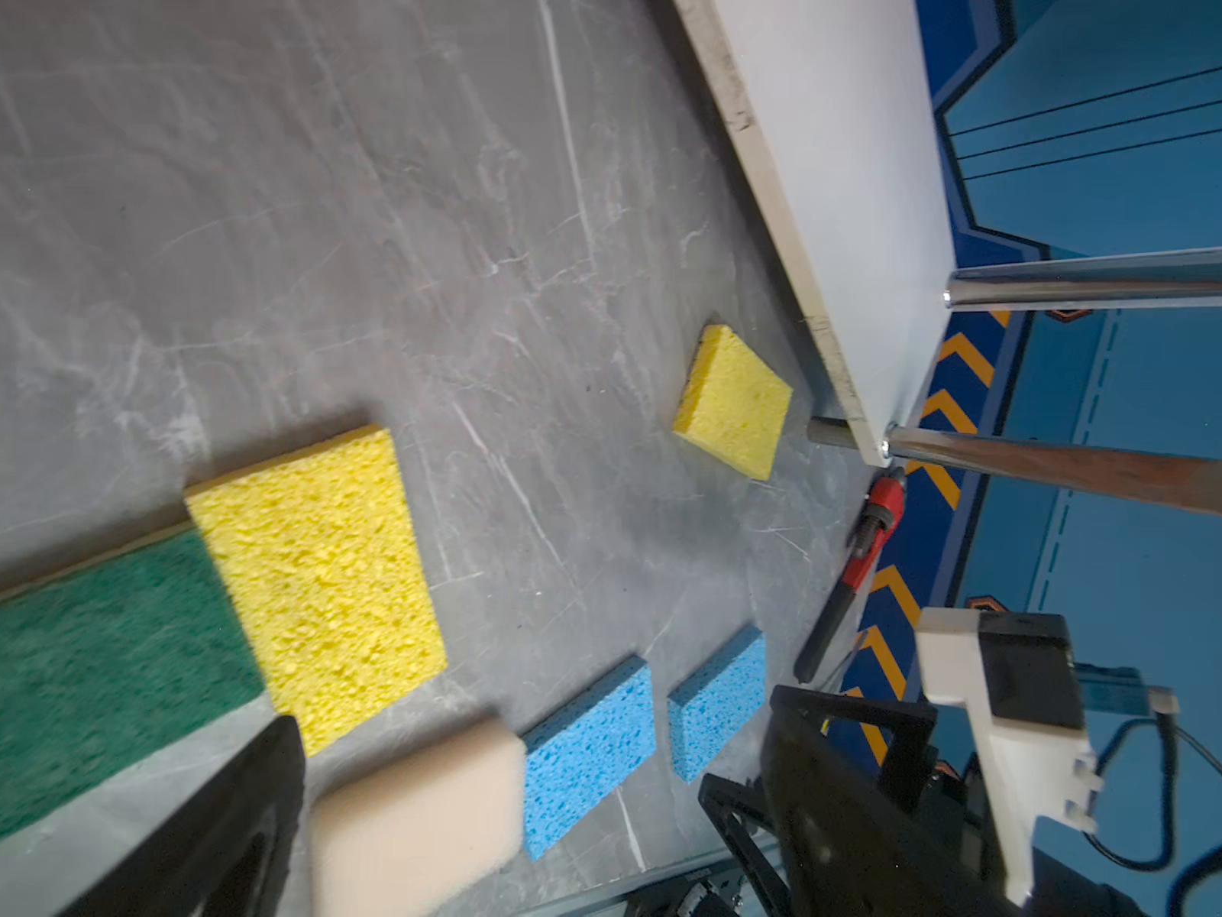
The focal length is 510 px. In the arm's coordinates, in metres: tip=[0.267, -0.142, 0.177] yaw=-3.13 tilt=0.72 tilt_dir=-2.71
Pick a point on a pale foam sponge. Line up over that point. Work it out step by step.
Pale foam sponge: pixel (306, 520)
Where the gripper would land: (311, 528)
Offset right in the picture ≈ -0.001 m
Offset up in the picture ≈ 0.004 m
Picture right, in the arm's axes = (cos(yaw), sin(yaw)) = (cos(-3.13), sin(-3.13)) = (-1.000, -0.012)
Picture up, in the arm's axes = (-sin(yaw), cos(yaw)) = (0.012, -1.000)
Move = offset right × picture right + offset up × picture up = -0.001 × (-1.000, -0.012) + 0.004 × (0.012, -1.000) = (0.001, -0.004) m
Target = tip + move = (0.267, -0.142) + (0.001, -0.004) = (0.268, -0.146) m
Length of the move = √(0.001² + (-0.004)²) = 0.004 m
Lined up before the move (within 0.02 m)? 0.004 < 0.02, so yes
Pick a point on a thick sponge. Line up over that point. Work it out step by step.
Thick sponge: pixel (714, 701)
Where the gripper would land: (311, 528)
Offset right in the picture ≈ 0.305 m
Offset up in the picture ≈ -0.210 m
Picture right, in the arm's axes = (cos(yaw), sin(yaw)) = (cos(-3.13), sin(-3.13)) = (-1.000, -0.012)
Picture up, in the arm's axes = (-sin(yaw), cos(yaw)) = (0.012, -1.000)
Move = offset right × picture right + offset up × picture up = 0.305 × (-1.000, -0.012) + (-0.210) × (0.012, -1.000) = (-0.308, 0.206) m
Target = tip + move = (0.267, -0.142) + (-0.308, 0.206) = (-0.041, 0.064) m
Length of the move = √((-0.308)² + 0.206²) = 0.371 m
Lined up before the move (within 0.02 m)? 0.371 ≥ 0.02, so no
